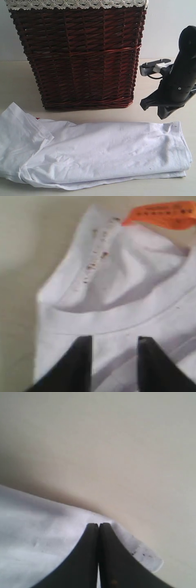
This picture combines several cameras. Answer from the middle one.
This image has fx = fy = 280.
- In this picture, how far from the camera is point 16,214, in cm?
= 20.6
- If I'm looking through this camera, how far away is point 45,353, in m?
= 0.207
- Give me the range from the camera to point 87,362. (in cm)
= 10.4
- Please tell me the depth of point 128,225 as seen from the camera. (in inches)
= 8.3
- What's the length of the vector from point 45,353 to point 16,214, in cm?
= 10.3
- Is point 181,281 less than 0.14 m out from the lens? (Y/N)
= N
